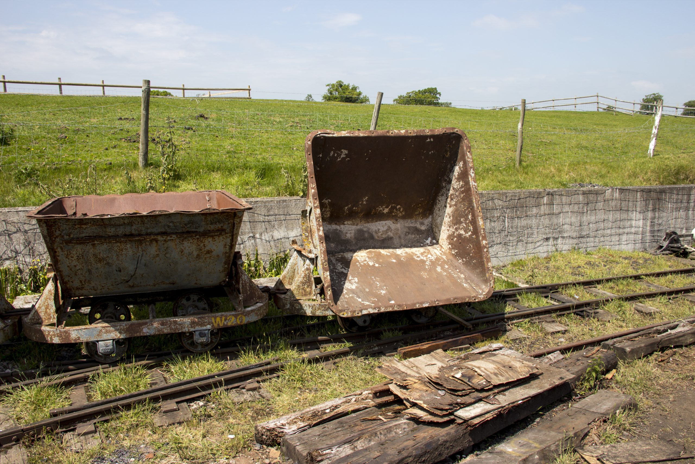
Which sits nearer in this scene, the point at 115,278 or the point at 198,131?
the point at 115,278

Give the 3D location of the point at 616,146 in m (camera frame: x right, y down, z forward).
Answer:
(13.94, -4.43, 23.59)

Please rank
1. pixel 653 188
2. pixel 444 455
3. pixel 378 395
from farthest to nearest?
pixel 653 188
pixel 378 395
pixel 444 455

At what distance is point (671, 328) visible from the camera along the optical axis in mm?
6004

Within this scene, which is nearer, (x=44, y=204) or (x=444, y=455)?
(x=444, y=455)

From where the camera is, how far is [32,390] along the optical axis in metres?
4.01

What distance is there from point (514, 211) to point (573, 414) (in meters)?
6.09

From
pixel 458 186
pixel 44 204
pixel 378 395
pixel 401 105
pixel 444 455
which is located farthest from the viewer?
pixel 401 105

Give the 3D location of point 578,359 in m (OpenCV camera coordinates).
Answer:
(2.50, 1.38, 4.93)

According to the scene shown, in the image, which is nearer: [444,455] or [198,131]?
[444,455]

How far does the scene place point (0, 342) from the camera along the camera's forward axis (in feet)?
14.4

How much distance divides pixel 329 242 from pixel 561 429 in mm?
3469

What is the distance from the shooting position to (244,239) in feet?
24.2

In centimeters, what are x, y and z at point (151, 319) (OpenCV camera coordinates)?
(-199, 89, 461)

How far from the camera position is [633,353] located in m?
5.22

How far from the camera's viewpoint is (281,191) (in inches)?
339

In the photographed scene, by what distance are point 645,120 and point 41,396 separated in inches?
1856

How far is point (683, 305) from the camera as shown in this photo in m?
7.15

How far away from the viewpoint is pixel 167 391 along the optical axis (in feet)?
13.7

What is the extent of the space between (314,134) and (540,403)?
142 inches

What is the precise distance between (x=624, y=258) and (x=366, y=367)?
26.6ft

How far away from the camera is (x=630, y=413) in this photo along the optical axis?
4.17 meters

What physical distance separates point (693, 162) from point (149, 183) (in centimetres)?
1579
